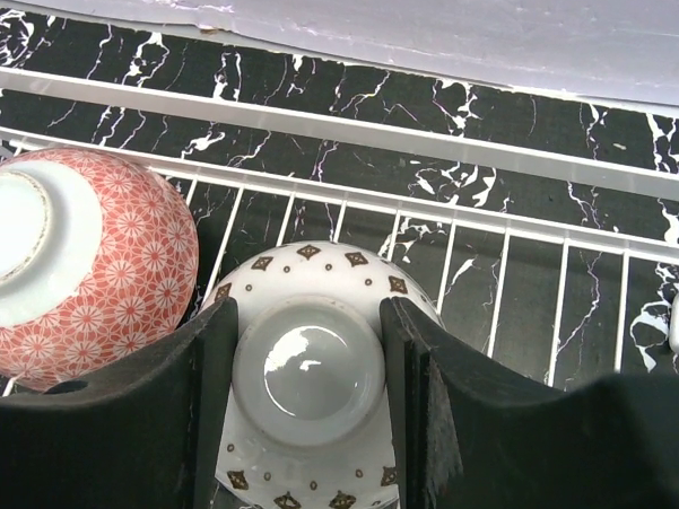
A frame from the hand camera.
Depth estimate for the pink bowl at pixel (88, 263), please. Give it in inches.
The depth is 6.6in.
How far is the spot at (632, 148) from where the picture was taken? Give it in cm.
I'd estimate 26.6cm.
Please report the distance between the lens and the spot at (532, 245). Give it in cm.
The depth is 25.2cm.
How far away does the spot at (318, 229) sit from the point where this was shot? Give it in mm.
263mm from the camera.
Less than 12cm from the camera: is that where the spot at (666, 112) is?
No
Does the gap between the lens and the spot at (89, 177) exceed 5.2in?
Yes
